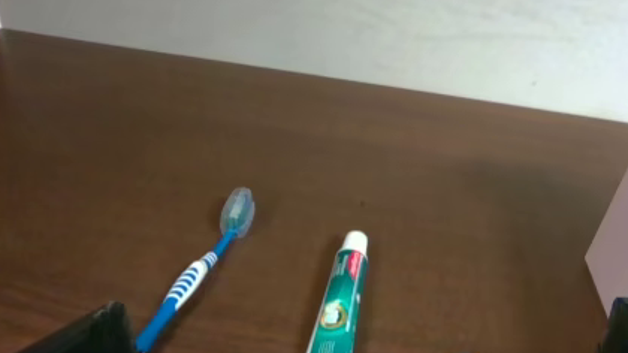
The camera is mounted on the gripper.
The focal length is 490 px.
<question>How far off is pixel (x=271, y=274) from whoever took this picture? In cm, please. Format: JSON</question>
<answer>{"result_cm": 33.8}</answer>
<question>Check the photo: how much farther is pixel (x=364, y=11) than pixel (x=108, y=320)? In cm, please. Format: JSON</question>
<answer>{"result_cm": 47.8}</answer>
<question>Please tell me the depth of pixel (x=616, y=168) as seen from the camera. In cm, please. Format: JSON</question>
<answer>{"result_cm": 47.8}</answer>
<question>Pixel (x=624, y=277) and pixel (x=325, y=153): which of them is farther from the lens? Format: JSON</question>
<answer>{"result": "pixel (x=325, y=153)"}</answer>
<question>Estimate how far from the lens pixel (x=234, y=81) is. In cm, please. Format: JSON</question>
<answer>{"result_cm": 59.6}</answer>
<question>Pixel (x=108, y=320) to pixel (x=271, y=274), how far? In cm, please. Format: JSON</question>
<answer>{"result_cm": 24.8}</answer>
